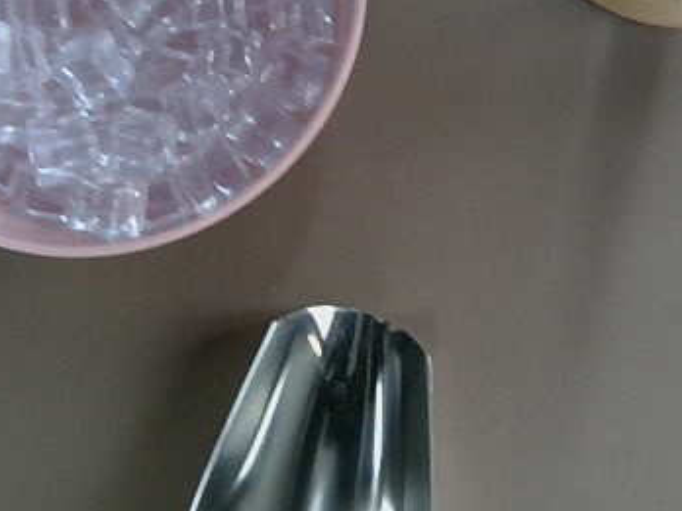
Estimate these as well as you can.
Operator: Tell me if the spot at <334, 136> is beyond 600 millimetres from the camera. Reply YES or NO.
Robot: NO.
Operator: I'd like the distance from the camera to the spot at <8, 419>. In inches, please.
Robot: 16.1 inches.
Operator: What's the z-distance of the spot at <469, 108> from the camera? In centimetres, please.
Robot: 41.2 centimetres.
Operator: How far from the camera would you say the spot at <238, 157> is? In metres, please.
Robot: 0.349 metres.
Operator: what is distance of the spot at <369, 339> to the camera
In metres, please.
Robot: 0.394 metres.
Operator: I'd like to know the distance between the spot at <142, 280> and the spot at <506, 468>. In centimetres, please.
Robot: 18.2 centimetres.
